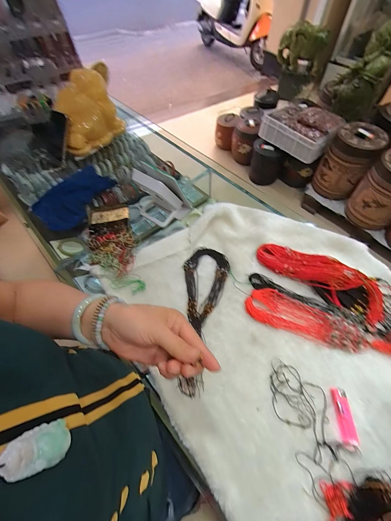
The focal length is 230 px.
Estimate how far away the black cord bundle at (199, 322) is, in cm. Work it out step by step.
Opposite edges: (212, 249), (180, 390)
True span ≈ 32.0 cm
Span in pixels = √((212 − 180)² + (390 − 249)²) = 145 px
Depth = focal length × true span ÷ span in pixels = 230 × 32.0 ÷ 145 = 50.8 cm
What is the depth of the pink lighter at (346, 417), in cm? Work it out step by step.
Opposite edges: (336, 387), (351, 446)
True span ≈ 10.4 cm
Span in pixels = √((351 − 336)² + (446 − 387)²) = 61 px
Depth = focal length × true span ÷ span in pixels = 230 × 10.4 ÷ 61 = 39.2 cm
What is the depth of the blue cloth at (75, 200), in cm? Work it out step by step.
Opposite edges: (53, 231), (108, 177)
True span ≈ 23.7 cm
Span in pixels = √((108 − 53)² + (231 − 177)²) = 77 px
Depth = focal length × true span ÷ span in pixels = 230 × 23.7 ÷ 77 = 70.8 cm
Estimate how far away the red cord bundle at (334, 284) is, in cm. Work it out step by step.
Opposite edges: (258, 248), (383, 319)
True span ≈ 32.2 cm
Span in pixels = √((383 − 258)² + (319 − 248)²) = 144 px
Depth = focal length × true span ÷ span in pixels = 230 × 32.2 ÷ 144 = 51.4 cm
